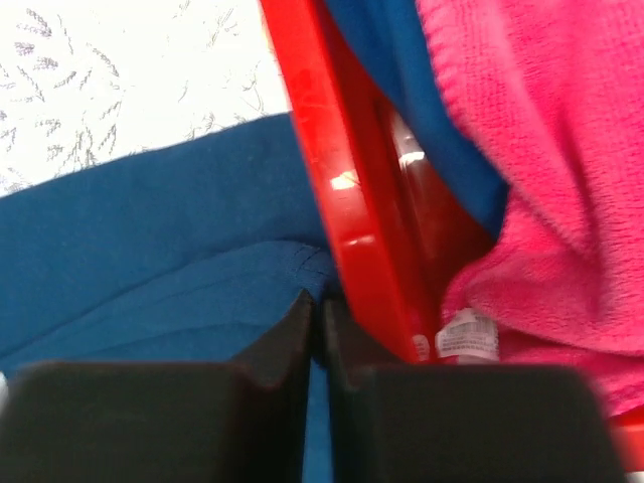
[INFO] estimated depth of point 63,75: 20.8 centimetres
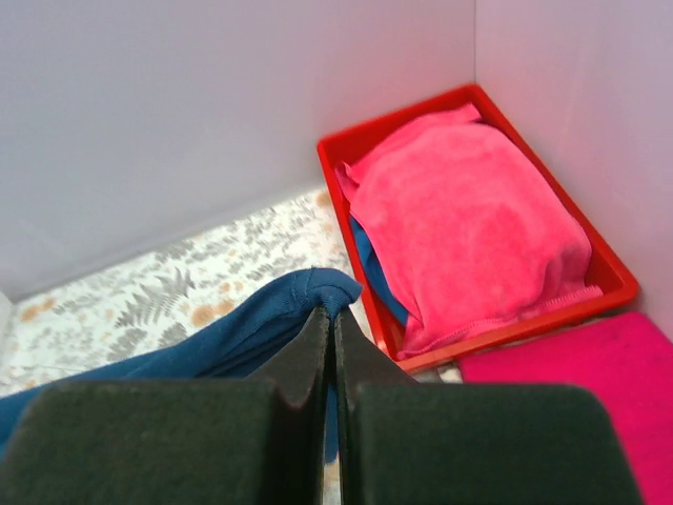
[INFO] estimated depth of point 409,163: 62.1 centimetres
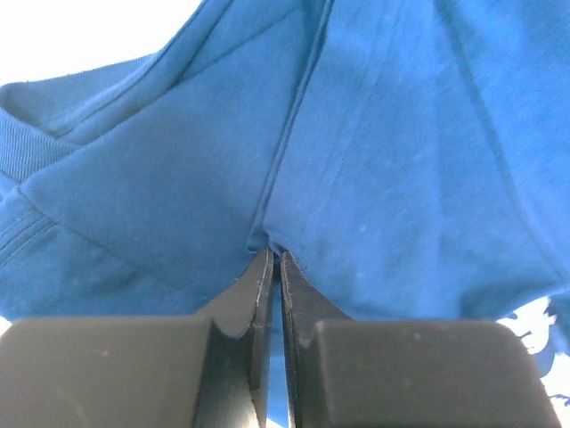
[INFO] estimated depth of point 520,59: 14.7 centimetres
